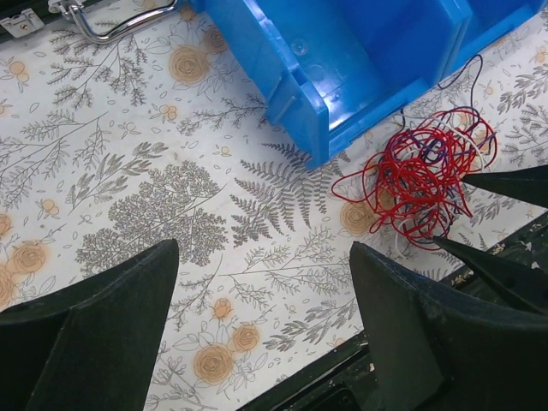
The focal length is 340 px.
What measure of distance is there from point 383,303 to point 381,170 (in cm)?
27.1

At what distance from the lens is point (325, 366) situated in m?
0.363

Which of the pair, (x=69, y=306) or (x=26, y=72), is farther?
(x=26, y=72)

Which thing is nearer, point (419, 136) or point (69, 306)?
point (69, 306)

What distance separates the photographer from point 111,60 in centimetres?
32.6

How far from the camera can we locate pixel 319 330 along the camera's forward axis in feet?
1.179

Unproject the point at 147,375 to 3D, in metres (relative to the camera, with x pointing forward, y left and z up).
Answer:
(0.115, 0.041, -0.058)

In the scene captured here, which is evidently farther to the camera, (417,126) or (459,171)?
(417,126)

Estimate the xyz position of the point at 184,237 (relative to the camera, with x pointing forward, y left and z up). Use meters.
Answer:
(0.336, 0.083, -0.029)

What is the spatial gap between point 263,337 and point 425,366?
11.33 inches

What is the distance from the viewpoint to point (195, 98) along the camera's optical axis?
34.0 centimetres

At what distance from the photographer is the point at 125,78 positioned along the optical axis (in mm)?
328

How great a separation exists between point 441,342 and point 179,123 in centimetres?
31.4

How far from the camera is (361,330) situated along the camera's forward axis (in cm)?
37.2

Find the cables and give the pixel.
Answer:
[415, 175]

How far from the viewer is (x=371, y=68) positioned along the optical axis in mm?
372

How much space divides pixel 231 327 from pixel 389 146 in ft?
0.821

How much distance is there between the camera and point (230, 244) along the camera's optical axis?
0.344 metres
